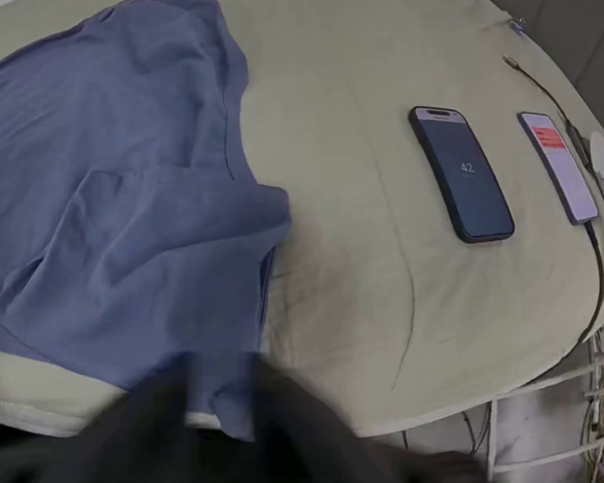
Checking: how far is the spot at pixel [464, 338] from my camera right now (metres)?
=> about 0.214 metres
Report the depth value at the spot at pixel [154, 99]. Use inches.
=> about 10.0 inches
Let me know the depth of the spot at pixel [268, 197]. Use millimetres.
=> about 209 millimetres
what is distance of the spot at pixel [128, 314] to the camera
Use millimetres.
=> about 164 millimetres
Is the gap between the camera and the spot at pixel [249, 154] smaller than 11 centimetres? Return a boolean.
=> false
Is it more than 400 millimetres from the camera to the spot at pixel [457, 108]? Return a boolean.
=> false
